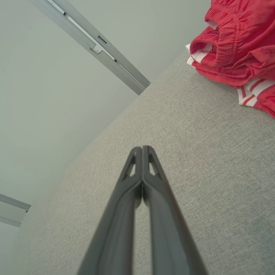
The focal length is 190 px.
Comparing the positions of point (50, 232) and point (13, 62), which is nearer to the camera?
point (50, 232)

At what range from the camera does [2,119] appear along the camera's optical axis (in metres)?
0.795

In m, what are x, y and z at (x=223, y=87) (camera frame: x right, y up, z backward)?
(0.112, 0.065, -0.245)

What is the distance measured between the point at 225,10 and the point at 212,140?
14.2cm

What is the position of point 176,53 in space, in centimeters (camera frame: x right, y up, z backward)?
(14.9, 31.9, -71.5)

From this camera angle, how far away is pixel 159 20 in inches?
25.33

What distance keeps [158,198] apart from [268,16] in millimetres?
181

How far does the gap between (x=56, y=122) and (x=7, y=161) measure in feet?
1.196

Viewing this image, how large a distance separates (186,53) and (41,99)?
0.618m

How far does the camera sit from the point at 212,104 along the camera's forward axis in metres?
0.244

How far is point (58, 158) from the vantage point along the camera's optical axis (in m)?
0.953

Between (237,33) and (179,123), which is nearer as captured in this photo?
(237,33)

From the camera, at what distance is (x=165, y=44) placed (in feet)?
2.264

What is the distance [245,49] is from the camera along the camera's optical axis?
164mm

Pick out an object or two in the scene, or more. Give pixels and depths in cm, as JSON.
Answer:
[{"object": "garment", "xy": [273, 46], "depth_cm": 15.4}]

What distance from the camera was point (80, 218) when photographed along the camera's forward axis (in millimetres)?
330

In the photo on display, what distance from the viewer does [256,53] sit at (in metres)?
0.155

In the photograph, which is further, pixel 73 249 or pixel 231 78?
pixel 73 249
